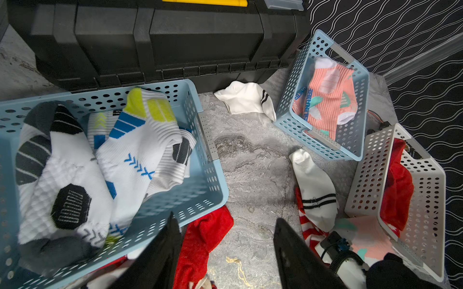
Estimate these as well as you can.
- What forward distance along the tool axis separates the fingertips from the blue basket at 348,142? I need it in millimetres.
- 303 mm
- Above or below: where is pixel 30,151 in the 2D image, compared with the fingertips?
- above
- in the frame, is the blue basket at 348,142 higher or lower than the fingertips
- higher
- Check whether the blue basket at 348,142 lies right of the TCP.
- yep
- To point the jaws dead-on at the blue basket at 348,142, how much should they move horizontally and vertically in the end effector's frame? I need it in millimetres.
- right by 309 mm and down by 113 mm
